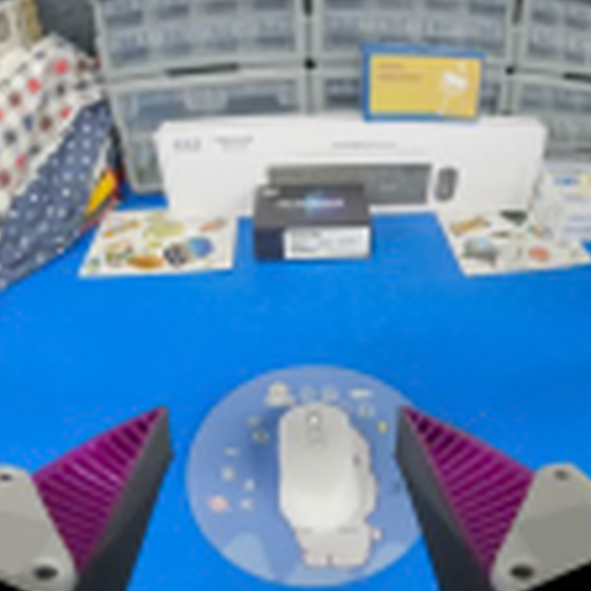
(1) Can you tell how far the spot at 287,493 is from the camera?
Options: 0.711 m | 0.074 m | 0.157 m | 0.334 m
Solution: 0.334 m
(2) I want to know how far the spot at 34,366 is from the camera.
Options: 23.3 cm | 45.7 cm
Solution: 45.7 cm
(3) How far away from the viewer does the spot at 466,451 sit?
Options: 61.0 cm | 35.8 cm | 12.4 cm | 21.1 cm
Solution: 12.4 cm
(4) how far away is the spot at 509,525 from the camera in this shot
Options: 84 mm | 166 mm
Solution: 84 mm
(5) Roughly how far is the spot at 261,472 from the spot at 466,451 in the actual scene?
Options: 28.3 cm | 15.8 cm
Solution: 28.3 cm
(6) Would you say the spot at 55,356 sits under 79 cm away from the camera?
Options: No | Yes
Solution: Yes
